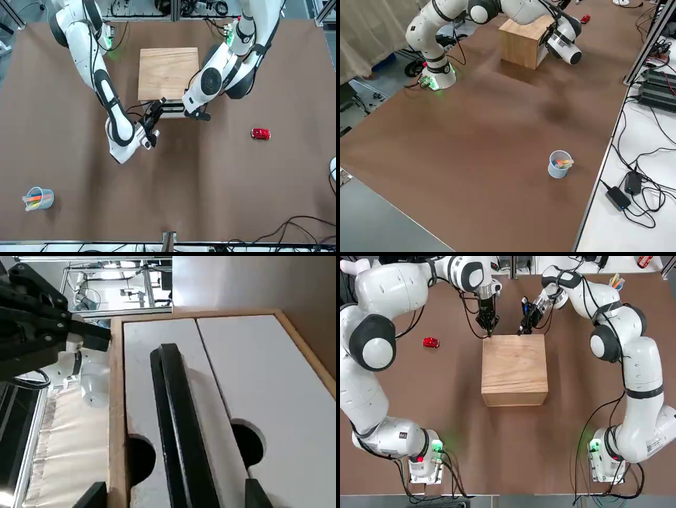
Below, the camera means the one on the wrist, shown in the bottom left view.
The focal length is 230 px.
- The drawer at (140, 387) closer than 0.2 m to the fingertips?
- yes
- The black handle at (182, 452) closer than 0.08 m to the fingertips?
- yes
